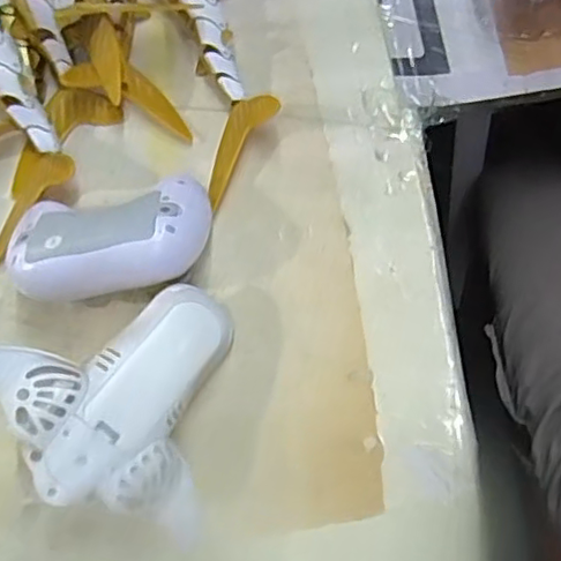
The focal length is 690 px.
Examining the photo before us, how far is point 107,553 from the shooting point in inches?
15.56

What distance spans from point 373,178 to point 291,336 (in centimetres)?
11.1

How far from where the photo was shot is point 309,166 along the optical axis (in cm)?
43.6

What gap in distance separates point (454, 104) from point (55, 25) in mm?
263

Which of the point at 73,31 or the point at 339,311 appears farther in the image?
the point at 73,31

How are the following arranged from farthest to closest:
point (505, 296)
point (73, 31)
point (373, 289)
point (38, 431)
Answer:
1. point (505, 296)
2. point (73, 31)
3. point (373, 289)
4. point (38, 431)

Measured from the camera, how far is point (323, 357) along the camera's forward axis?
40.1cm

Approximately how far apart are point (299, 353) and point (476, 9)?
26.9cm

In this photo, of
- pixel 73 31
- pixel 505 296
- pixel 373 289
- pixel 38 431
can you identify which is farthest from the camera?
pixel 505 296

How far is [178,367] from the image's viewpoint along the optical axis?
0.384 m

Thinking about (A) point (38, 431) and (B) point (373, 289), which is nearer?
(A) point (38, 431)

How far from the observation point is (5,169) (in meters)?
0.482

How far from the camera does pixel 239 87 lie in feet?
1.481

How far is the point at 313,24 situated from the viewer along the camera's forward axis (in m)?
0.471

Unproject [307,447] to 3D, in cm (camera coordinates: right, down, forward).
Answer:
(1.6, 8.9, 38.2)

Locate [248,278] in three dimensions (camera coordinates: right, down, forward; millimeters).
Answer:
(-17, -2, 424)

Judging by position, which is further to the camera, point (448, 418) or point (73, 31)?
point (73, 31)

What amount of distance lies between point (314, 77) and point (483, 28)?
0.122 metres

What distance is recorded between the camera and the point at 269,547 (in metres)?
0.376

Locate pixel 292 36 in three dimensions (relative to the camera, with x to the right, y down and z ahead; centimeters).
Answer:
(0.9, -17.0, 47.3)

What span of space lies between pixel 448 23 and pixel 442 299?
20.2 cm

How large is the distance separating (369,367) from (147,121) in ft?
0.722

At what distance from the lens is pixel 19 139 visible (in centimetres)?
48.1
